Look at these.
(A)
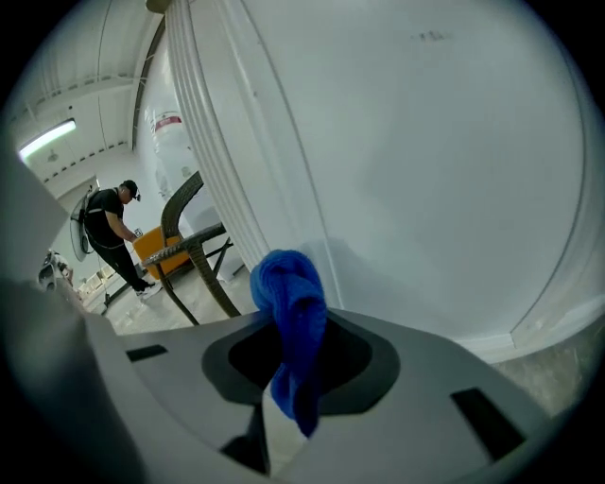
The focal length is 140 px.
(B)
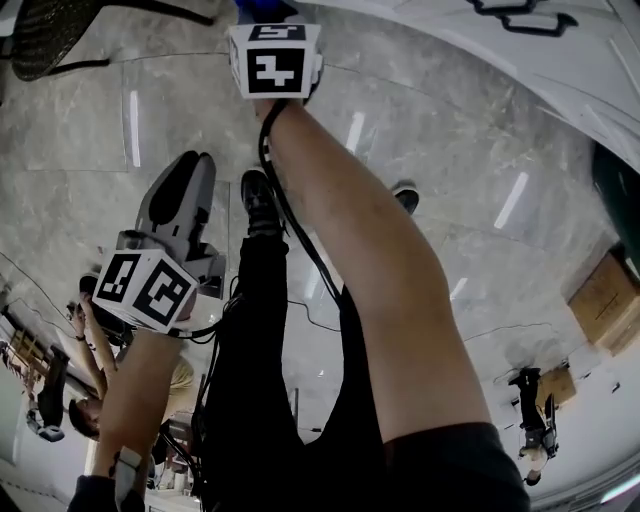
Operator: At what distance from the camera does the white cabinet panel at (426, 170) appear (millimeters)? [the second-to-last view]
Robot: 47
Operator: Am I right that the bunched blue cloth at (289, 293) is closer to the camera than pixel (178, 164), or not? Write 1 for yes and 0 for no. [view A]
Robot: 1
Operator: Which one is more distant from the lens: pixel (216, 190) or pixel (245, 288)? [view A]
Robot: pixel (245, 288)
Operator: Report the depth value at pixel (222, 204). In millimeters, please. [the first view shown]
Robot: 114
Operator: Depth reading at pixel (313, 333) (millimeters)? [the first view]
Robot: 77
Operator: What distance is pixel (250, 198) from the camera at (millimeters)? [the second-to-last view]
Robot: 96
